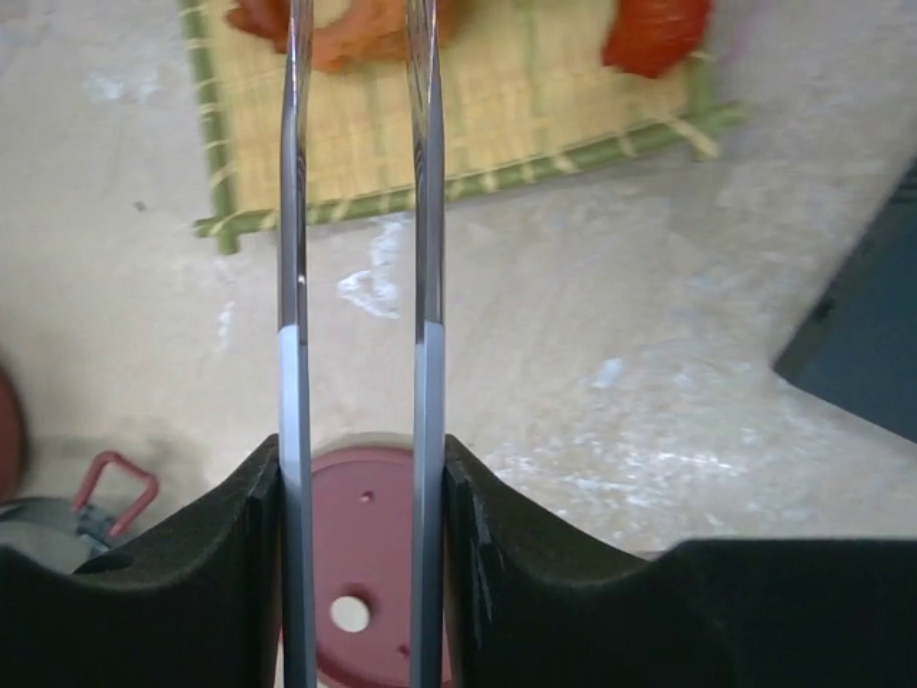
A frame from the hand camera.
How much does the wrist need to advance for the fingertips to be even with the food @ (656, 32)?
14.2 cm.

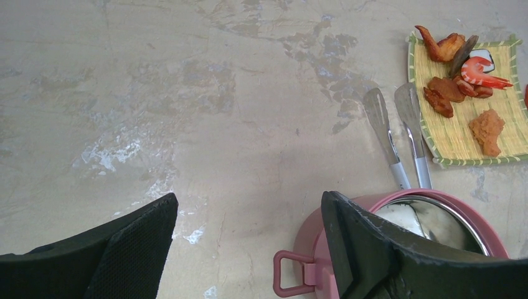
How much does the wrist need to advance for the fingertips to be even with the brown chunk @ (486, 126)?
21.1 cm.

